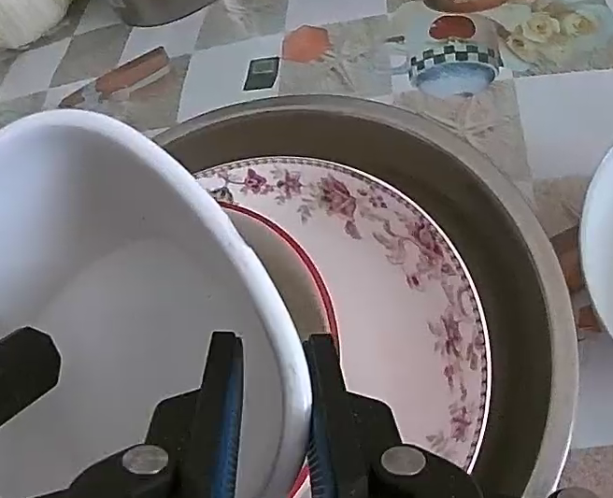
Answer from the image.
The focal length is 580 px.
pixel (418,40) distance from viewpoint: 31.0 cm
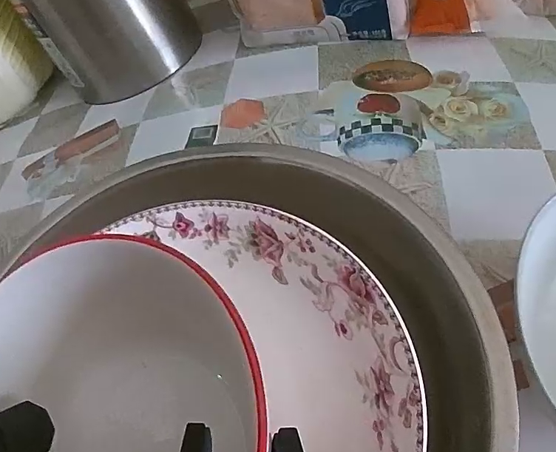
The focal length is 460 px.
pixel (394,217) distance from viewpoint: 16.2 cm
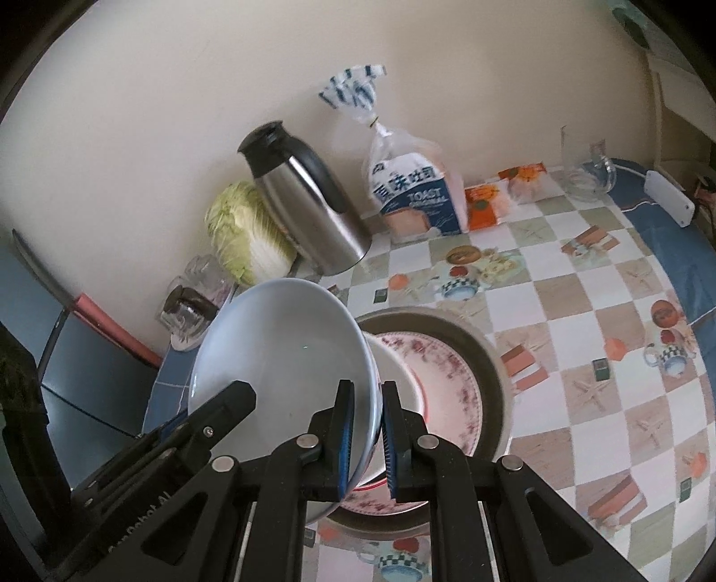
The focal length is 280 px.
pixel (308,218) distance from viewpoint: 40.2 cm
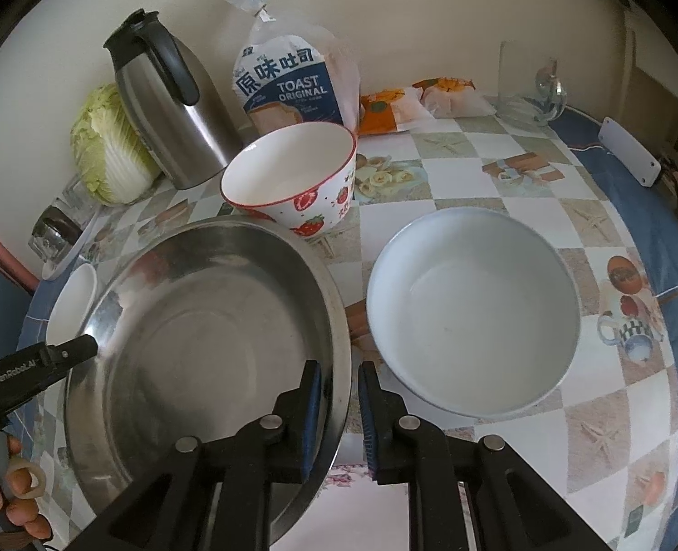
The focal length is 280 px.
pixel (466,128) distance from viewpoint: 29.2 cm
